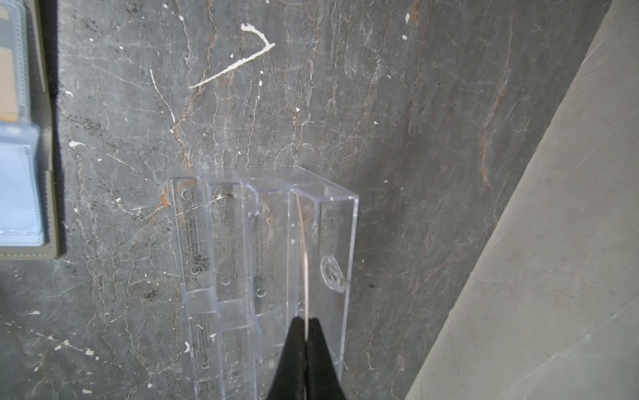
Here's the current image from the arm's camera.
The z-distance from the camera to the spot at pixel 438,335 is 346 mm.
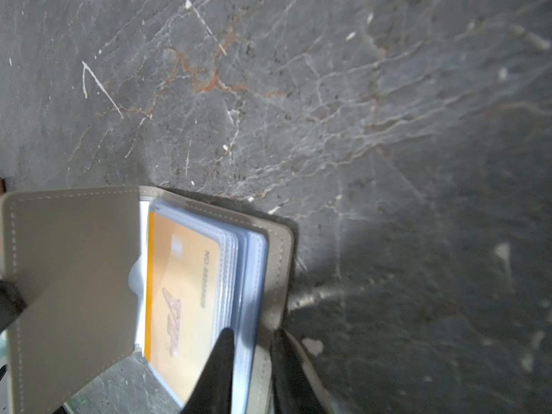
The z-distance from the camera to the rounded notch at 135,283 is 135 mm.
